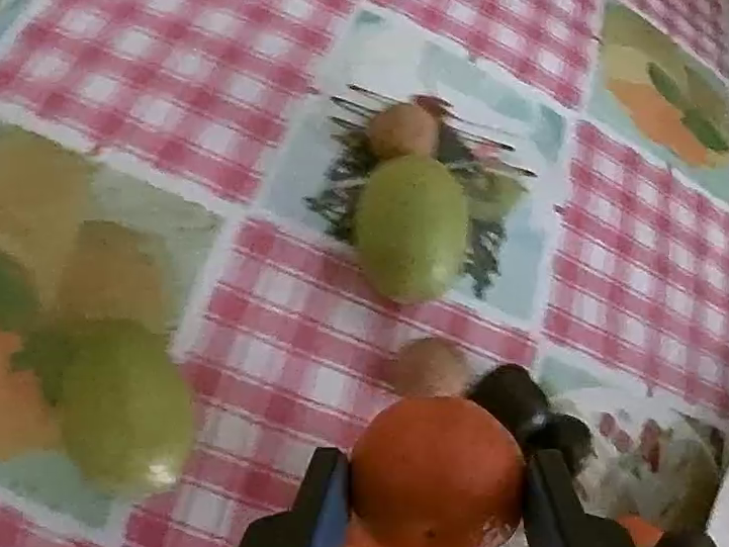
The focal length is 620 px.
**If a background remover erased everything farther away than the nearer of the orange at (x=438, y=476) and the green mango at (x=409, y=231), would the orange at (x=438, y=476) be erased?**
no

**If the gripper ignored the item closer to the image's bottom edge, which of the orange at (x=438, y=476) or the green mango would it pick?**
the green mango

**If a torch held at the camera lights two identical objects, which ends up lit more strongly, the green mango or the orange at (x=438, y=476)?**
the orange

